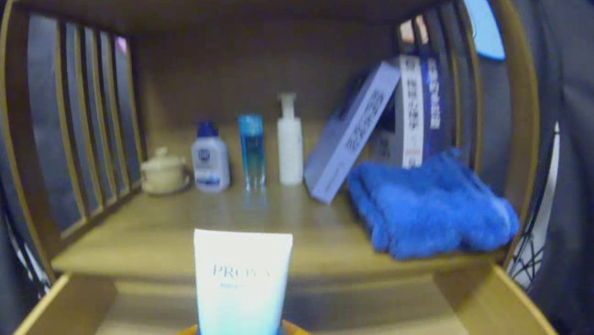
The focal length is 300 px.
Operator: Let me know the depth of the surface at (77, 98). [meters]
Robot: 0.360
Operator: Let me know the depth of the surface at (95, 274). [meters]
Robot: 0.199
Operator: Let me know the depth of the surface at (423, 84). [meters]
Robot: 0.365
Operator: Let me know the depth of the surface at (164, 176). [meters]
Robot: 0.431
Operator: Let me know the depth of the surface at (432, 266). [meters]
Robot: 0.215
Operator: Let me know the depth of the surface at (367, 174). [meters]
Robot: 0.311
